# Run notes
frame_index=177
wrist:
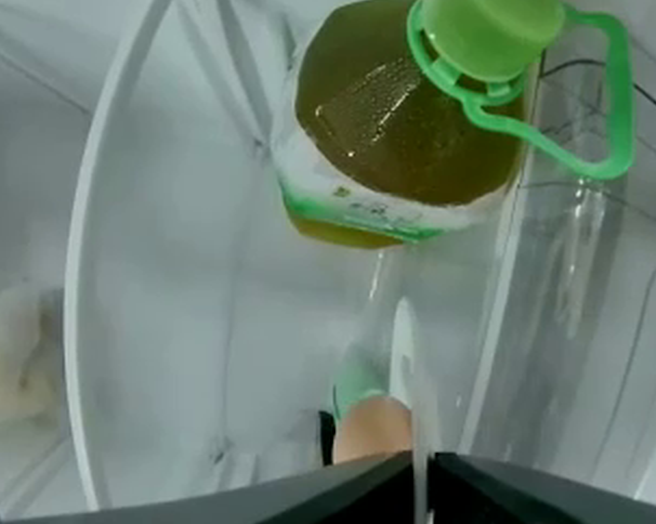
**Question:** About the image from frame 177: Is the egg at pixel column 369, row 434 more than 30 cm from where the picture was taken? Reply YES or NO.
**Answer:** NO

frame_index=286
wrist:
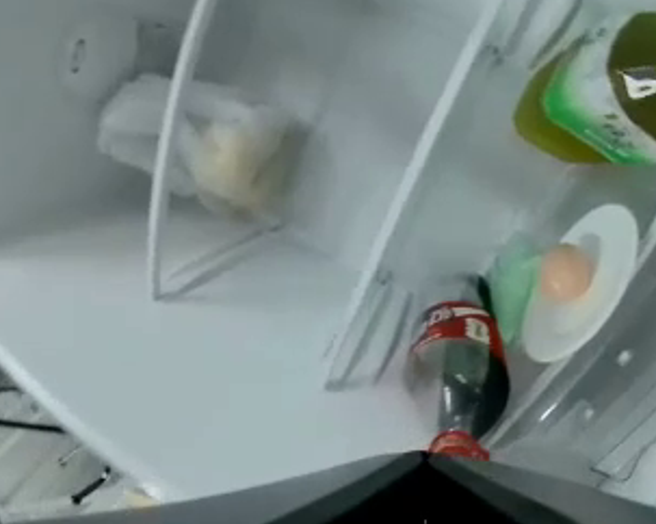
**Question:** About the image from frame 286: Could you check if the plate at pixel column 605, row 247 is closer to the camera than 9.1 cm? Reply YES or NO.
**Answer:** NO

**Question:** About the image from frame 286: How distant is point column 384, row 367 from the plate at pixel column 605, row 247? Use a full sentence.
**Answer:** The distance separating the plate at pixel column 605, row 247 and point column 384, row 367 is roughly 26.4 cm.

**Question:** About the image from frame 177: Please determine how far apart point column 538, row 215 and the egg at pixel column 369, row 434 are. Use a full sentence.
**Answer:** The straight-line distance between point column 538, row 215 and the egg at pixel column 369, row 434 is 12.3 cm.

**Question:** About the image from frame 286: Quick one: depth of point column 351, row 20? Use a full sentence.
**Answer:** Relative to the camera, point column 351, row 20 sits at a depth of 44.6 cm.

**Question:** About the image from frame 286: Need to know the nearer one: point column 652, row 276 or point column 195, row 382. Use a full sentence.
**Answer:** Between point column 652, row 276 and point column 195, row 382, the lens is nearest to point column 652, row 276.

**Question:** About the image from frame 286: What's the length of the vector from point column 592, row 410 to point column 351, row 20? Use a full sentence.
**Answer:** The estimated distance from point column 351, row 20 to point column 592, row 410 is 58.0 cm.

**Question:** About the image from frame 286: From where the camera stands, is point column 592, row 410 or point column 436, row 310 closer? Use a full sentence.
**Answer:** From the camera's viewpoint, the closer of point column 592, row 410 and point column 436, row 310 is point column 592, row 410.

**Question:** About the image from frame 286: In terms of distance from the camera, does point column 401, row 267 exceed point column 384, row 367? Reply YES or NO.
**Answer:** YES

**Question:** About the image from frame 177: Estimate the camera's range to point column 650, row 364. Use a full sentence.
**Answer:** Point column 650, row 364 sits 11.3 cm from the camera.

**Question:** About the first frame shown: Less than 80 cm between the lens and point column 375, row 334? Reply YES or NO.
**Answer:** YES

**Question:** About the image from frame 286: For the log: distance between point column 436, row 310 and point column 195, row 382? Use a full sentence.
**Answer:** The vector from point column 436, row 310 to point column 195, row 382 has a length of 24.7 cm.

